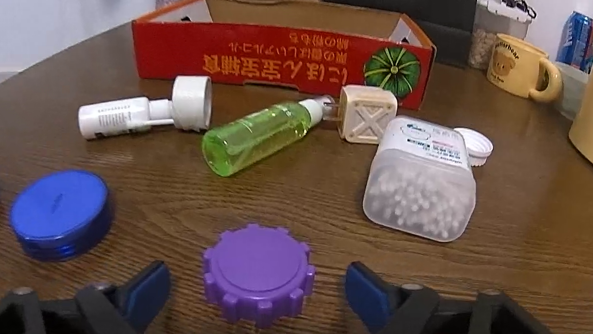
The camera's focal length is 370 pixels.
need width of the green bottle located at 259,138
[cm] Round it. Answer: 3 centimeters
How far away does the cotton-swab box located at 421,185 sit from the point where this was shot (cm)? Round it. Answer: 19 centimeters
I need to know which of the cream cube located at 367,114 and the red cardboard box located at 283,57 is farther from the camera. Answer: the red cardboard box
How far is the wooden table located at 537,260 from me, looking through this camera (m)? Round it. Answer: 0.19 meters
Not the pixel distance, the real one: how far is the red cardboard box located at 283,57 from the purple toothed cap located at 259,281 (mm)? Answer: 267 millimeters
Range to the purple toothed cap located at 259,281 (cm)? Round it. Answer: 16 centimeters
